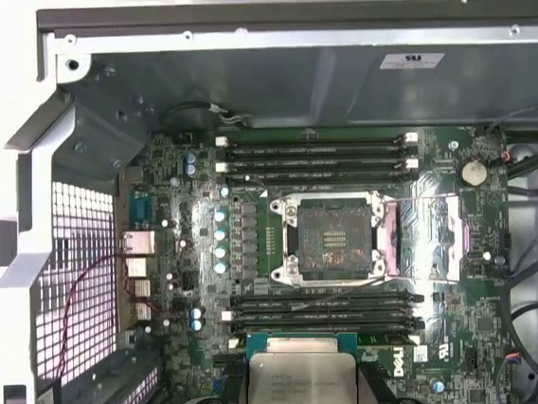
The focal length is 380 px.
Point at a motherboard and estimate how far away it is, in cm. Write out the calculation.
Position in the image: (368, 232)
Opposite edges: (128, 272), (507, 272)
Size in the image = 507 − 128 = 379 px
Real size ≈ 29.9 cm
Depth = focal length × real size ÷ size in the image = 380 × 29.9 ÷ 379 = 30.0 cm
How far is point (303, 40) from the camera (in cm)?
15.7
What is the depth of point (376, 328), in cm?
30.2
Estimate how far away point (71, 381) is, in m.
0.209
